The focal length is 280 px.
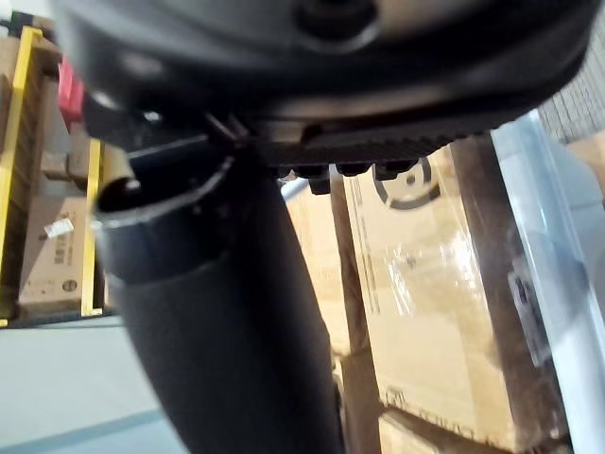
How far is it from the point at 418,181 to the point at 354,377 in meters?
0.229

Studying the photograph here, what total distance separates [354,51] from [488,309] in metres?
0.210

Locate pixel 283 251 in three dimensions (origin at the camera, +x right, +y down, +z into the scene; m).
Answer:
(-0.006, 0.004, 0.063)

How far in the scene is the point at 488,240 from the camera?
20.4 cm

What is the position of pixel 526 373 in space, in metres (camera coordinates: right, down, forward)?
(0.148, 0.096, 0.196)

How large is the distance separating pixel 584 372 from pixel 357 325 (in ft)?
0.690

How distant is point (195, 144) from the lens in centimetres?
5.2

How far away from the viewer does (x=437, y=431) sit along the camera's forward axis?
0.780 feet

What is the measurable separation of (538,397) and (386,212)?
0.581ft

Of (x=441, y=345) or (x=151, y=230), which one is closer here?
(x=151, y=230)

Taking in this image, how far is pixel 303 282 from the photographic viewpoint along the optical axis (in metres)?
0.072

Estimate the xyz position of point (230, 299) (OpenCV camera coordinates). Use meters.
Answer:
(-0.014, 0.012, 0.050)

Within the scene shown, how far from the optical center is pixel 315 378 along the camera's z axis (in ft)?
0.220

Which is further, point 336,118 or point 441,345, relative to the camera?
point 441,345

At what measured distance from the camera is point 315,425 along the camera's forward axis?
0.218 ft

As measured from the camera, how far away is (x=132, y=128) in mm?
54

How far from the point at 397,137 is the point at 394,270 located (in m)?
0.229

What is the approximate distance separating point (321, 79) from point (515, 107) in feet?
0.136

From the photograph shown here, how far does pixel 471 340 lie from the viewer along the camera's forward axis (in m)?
0.213

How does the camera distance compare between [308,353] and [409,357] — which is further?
[409,357]

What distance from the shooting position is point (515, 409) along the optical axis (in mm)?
193

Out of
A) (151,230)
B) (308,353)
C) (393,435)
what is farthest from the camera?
(393,435)

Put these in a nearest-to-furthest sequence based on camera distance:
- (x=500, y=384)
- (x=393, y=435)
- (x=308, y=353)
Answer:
(x=308, y=353) < (x=500, y=384) < (x=393, y=435)
